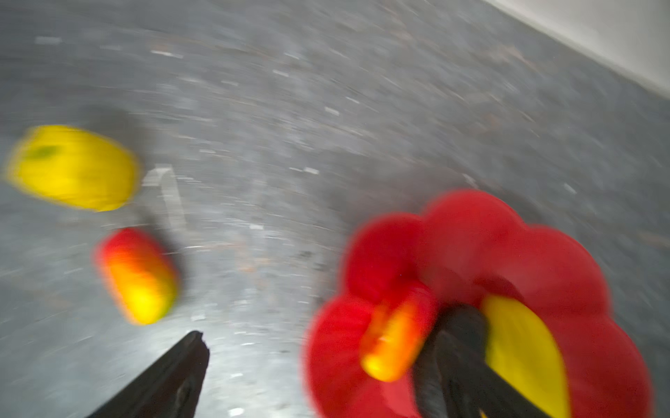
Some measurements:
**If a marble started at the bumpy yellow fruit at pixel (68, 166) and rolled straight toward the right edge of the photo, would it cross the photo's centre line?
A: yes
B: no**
A

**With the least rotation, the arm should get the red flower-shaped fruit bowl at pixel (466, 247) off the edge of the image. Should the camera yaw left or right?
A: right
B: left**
B

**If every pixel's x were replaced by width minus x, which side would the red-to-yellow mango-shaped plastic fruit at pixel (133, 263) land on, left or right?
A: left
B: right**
B

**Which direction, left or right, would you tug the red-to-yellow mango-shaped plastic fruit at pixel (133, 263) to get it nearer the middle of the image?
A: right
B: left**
A

